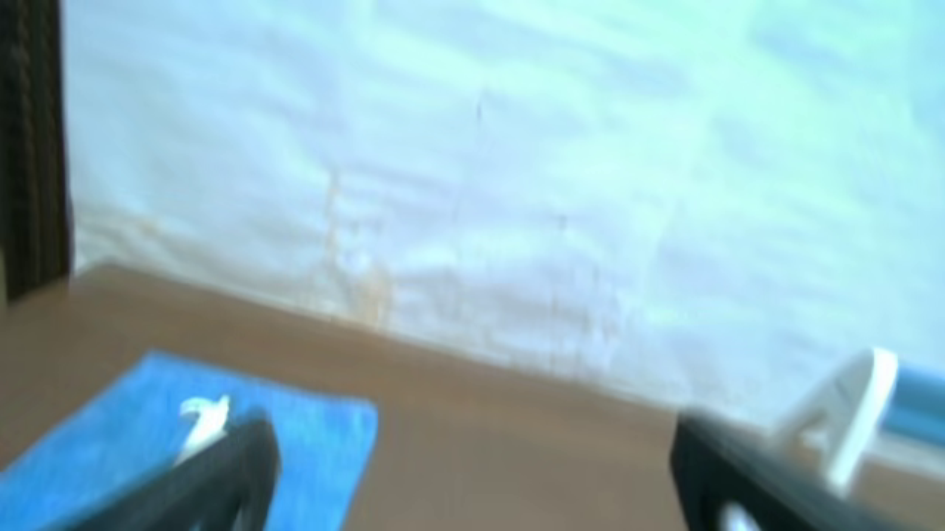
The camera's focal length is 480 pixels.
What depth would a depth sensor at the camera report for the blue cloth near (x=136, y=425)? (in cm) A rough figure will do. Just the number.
49
